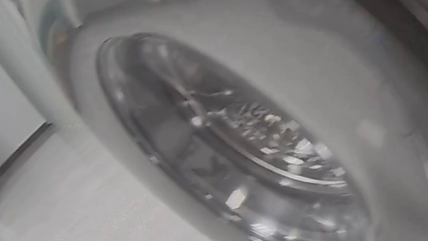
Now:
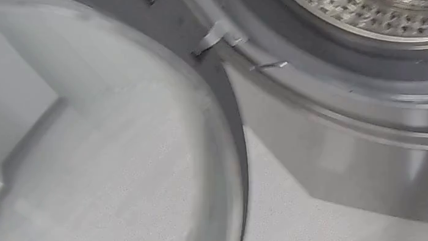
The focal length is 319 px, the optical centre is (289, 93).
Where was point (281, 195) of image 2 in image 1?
out of view
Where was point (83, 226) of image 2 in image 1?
out of view
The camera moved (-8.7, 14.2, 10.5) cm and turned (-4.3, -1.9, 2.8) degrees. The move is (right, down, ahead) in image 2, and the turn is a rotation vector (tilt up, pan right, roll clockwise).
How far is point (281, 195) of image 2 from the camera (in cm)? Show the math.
Same point in image 1: out of view, so can't triangulate
Depth by eye: about 71.1 cm
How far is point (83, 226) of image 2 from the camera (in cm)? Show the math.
Same point in image 1: out of view, so can't triangulate
Depth by eye: about 102.6 cm
